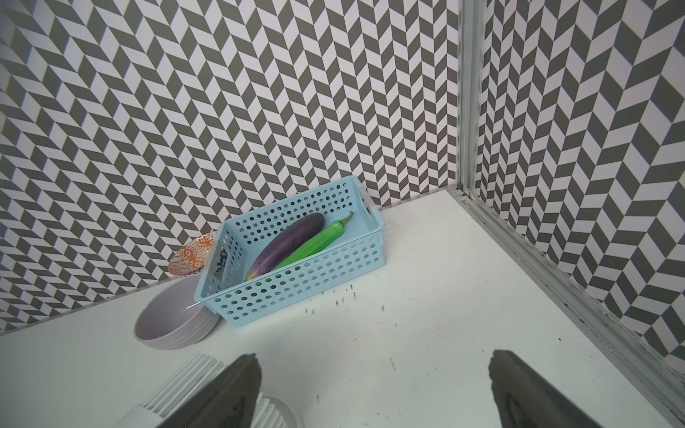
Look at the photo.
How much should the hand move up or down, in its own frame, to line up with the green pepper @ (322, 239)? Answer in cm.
Go 15.3 cm down.
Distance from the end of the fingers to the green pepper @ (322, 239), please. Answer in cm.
Something like 38.1 cm.
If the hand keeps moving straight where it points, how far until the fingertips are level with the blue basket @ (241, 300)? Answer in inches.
Roughly 8.2 in.
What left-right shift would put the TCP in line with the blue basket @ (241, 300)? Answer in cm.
Approximately 17.5 cm to the left.
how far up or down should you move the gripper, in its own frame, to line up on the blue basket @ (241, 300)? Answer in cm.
You'd move 17.3 cm down.
